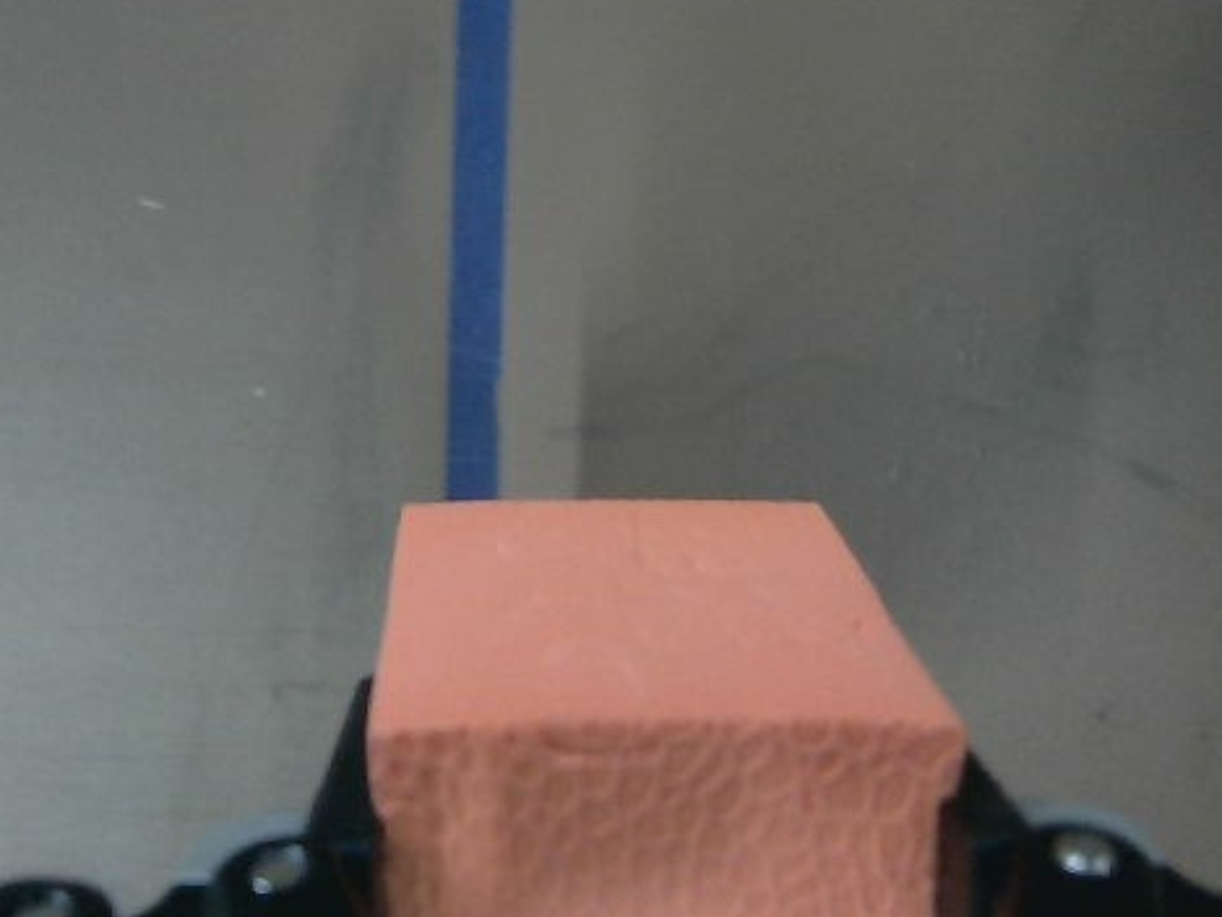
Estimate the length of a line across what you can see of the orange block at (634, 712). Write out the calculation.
Physical size ~ 5.6 cm
Opposite edges: (371, 712), (952, 712)
Size in pixels = 952 - 371 = 581 px
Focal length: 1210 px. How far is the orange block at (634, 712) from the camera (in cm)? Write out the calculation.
Distance from the camera = focal length * physical size / size in pixels = 1210 * 5.6 / 581 = 11.7 cm
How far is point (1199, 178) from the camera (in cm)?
22.2
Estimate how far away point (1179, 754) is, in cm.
23.5
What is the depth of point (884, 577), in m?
0.229
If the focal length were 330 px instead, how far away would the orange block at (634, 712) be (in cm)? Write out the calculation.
Distance from the camera = focal length * physical size / size in pixels = 330 * 5.6 / 581 = 3.2 cm
